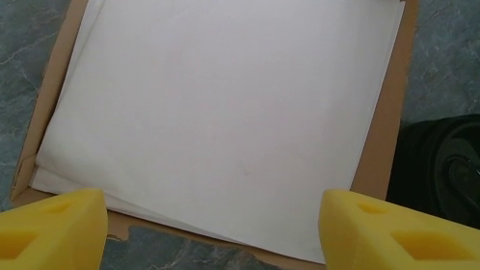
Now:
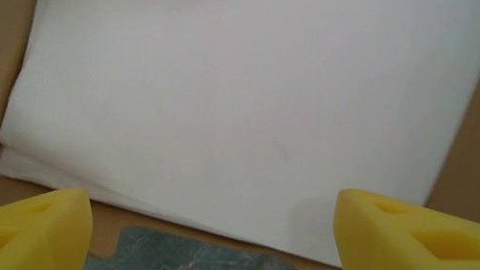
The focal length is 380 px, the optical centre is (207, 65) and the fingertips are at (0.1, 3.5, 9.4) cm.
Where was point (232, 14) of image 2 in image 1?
[209, 70]
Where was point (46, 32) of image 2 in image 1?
[76, 82]
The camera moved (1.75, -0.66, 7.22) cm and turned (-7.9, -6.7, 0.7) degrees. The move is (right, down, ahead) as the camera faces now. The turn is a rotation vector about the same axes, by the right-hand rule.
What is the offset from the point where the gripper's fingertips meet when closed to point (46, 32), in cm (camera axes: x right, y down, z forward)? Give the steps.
Match in image 1: (76, 82)
Lens distortion: small
With the camera's turn undone = (76, 82) rotated by (7.9, 6.7, -0.7) degrees = (124, 31)
Shift in x = 124 - 46 = 78 px
Pixels from centre = 124 - 207 = -83 px
Depth = (focal length · move right - pixels from centre · move ahead) / shift = (380 · 1.75 - (-83) · 7.22) / 78 = (665 - (-599.26)) / 78 = 1264.26 / 78 = 16.2 cm
Right of the camera = (x - centre x) · depth / focal length = (46 - 207) · 16.2 / 380 = -6.9 cm
Down from the camera = (y - centre y) · depth / focal length = (32 - 65) · 16.2 / 380 = -1.4 cm
From the fingertips = (right, down, depth) - fingertips = (-6.9, -1.4, 16.2) - (0.1, 3.5, 9.4) = (-7.0, -4.9, 6.8) cm
Between the fingers? no
